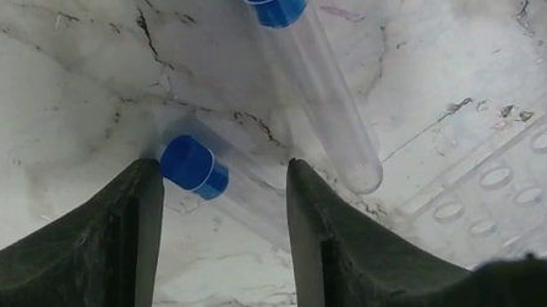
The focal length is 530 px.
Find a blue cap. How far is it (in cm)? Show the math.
Pixel: (190, 165)
Edges: (182, 188), (208, 149)
Apparent span = √((208 - 182)² + (188 - 149)²) = 47 px
True span ≈ 1.3 cm
Distance from the camera = focal length × true span / apparent span = 530 × 1.3 / 47 = 14.7 cm
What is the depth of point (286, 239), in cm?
18.3
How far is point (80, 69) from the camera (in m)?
0.127
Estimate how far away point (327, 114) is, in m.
0.146
